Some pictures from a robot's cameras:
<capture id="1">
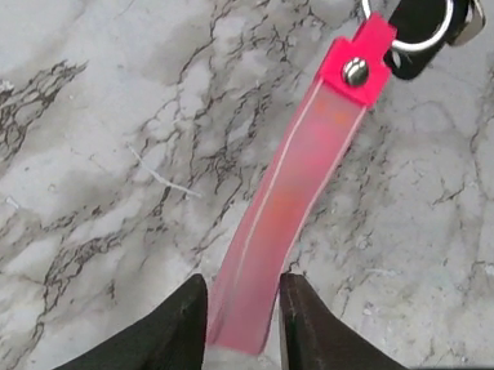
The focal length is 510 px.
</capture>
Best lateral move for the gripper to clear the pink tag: left.
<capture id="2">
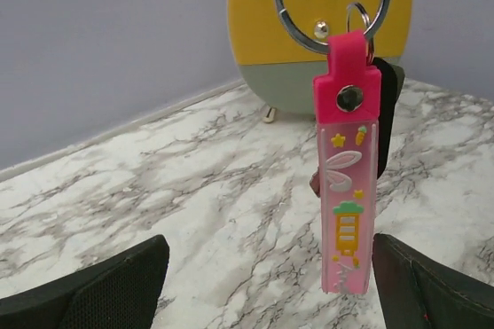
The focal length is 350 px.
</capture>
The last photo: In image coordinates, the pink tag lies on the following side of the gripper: right.
